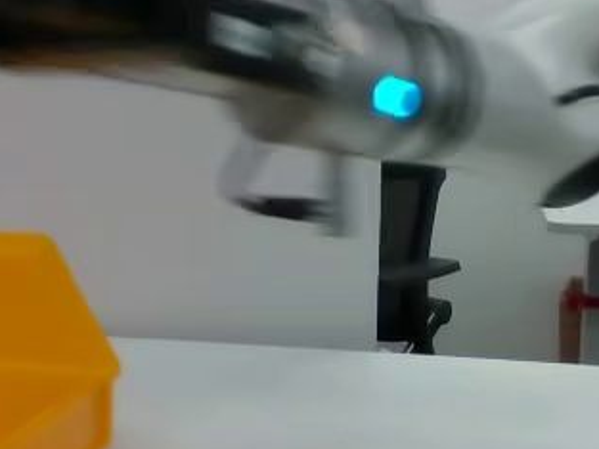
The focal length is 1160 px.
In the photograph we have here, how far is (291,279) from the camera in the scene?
83.9cm

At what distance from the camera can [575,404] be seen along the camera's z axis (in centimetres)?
68.8

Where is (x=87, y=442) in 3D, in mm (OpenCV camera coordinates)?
(-90, 93, 493)

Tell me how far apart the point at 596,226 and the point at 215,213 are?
1.349 m

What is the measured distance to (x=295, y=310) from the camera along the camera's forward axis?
0.843m

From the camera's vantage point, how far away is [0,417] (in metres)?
0.516

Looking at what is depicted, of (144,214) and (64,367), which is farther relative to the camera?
(144,214)

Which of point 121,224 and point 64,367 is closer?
point 64,367

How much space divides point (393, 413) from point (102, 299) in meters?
0.281

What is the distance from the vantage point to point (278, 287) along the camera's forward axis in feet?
2.760

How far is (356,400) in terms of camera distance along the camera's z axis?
27.04 inches

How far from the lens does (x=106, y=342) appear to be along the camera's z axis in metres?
0.522

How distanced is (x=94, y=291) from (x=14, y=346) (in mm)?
328

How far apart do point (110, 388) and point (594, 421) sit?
0.287m

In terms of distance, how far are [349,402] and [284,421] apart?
2.11 inches

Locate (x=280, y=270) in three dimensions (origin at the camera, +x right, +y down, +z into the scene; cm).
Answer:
(-1.4, 3.3, 83.9)

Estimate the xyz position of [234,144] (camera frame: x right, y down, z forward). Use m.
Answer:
(-0.046, -0.057, 0.829)

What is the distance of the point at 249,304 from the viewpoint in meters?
0.845

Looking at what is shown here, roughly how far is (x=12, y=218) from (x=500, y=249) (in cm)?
210.0

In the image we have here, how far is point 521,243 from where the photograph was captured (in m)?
2.824
